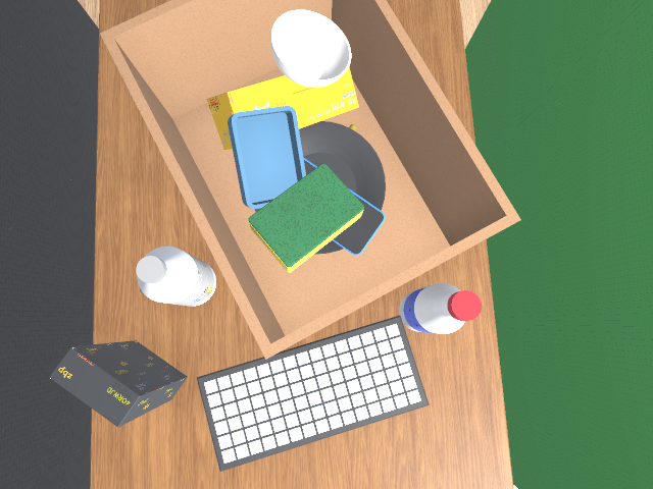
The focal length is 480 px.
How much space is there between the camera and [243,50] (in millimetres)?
675

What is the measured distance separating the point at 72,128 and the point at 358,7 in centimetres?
79.4

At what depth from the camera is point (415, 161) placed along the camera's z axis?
0.679 m

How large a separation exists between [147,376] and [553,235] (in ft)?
2.645

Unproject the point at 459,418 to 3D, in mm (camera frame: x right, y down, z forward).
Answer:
(189, 246, 684)

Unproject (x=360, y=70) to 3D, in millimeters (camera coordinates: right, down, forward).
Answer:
(50, -254, 706)

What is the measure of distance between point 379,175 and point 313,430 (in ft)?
1.192

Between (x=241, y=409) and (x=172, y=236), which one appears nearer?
(x=241, y=409)

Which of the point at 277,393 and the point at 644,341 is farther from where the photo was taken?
the point at 644,341

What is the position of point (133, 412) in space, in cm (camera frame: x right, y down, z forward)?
(-20.8, 18.1, 52.0)

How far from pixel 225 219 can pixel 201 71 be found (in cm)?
21.1

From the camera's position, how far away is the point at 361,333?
687 mm

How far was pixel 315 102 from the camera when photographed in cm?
63.5

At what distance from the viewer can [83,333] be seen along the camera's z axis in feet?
3.588

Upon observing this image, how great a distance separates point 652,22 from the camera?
2.200ft

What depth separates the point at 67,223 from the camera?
1052mm

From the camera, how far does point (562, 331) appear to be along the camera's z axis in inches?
38.01

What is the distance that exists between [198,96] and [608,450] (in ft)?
2.940

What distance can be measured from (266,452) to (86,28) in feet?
3.619

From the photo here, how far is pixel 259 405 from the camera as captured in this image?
2.188 ft

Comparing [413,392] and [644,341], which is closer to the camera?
[413,392]
